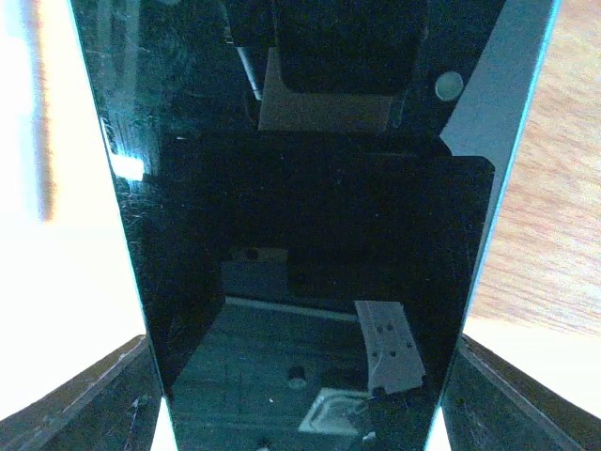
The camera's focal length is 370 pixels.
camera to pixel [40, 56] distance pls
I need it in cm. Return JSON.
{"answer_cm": 10.0}
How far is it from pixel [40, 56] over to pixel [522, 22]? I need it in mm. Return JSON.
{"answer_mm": 115}
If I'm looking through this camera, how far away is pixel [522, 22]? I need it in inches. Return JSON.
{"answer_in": 2.2}
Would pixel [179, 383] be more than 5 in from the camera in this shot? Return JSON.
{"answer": false}
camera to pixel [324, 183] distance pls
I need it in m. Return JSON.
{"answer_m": 0.067}
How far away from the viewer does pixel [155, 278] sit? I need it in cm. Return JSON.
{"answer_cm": 7.5}
